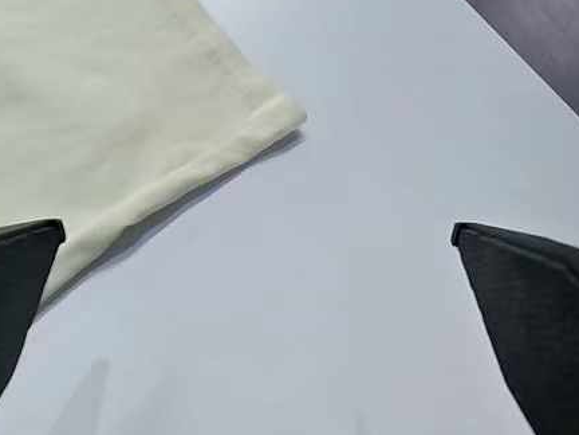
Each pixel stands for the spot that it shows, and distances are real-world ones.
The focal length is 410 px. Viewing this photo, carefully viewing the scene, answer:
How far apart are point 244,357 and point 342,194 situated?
0.092 meters

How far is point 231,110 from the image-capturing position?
0.612 ft

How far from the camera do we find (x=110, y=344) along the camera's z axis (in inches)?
4.94

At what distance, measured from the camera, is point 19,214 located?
127mm

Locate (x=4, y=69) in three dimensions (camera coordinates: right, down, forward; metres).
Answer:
(-0.107, -0.055, 0.144)

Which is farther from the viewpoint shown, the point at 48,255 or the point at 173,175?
the point at 173,175

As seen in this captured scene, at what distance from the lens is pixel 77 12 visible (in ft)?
0.555

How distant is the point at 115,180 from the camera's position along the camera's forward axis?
147mm

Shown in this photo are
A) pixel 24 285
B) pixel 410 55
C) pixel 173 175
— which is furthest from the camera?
pixel 410 55

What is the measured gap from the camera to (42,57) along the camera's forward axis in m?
0.153

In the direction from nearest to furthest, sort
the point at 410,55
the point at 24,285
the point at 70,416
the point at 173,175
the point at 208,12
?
the point at 24,285 → the point at 70,416 → the point at 173,175 → the point at 208,12 → the point at 410,55

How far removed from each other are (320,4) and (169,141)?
15.6cm

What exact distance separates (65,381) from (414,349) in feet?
0.449

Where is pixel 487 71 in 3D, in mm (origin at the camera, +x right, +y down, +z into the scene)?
(152, -112, 322)

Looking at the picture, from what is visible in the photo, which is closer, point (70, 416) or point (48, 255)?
point (48, 255)

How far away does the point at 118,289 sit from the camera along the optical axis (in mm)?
133

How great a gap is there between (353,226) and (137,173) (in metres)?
0.100

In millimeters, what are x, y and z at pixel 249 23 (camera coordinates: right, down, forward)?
(-22, -106, 218)

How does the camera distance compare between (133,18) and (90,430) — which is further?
(133,18)

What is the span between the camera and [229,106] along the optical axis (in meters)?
0.187

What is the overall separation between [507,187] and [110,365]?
251 mm

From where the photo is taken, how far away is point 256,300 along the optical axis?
0.512 ft
